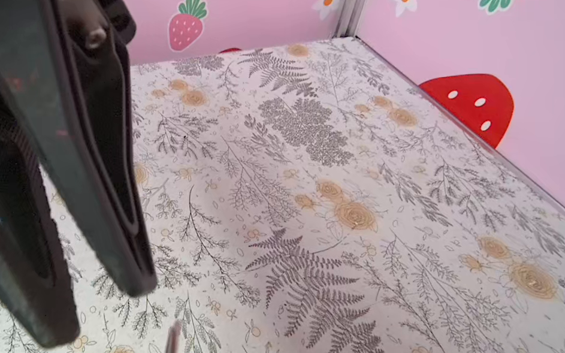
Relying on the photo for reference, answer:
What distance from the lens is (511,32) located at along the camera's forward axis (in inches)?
25.19

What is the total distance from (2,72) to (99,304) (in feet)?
1.065

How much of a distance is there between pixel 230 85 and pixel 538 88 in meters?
0.389

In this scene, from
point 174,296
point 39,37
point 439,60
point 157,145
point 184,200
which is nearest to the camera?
point 39,37

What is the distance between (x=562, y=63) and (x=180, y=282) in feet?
1.687

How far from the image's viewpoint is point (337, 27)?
87.6 centimetres

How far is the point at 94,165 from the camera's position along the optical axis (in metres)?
0.079

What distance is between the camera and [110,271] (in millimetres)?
81

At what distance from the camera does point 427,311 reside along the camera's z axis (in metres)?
0.431

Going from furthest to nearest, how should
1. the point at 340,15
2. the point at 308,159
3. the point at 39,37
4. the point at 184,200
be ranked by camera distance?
the point at 340,15
the point at 308,159
the point at 184,200
the point at 39,37

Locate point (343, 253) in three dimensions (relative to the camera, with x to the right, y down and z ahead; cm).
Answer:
(5.7, 7.6, 45.7)

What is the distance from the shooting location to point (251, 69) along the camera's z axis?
2.269ft

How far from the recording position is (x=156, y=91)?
0.599 meters

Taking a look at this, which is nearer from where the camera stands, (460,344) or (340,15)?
(460,344)

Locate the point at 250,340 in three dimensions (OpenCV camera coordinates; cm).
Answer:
(-3.0, 13.7, 36.0)

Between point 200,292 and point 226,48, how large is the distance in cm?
52.6

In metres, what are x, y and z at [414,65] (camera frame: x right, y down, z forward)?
(0.202, -0.170, 0.769)

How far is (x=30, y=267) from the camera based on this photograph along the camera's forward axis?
8.0 centimetres

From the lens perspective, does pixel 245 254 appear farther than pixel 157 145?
No

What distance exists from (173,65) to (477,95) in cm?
45.1

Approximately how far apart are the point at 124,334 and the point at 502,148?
568 mm

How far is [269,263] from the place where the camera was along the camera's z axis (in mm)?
424

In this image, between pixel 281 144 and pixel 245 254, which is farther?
pixel 281 144
